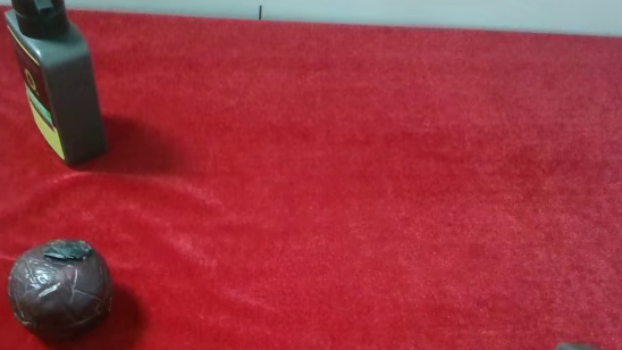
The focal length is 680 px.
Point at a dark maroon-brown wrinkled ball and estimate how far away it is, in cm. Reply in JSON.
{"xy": [60, 283], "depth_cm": 38.5}
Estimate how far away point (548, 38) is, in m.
0.648
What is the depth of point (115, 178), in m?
0.509
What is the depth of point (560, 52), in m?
0.633
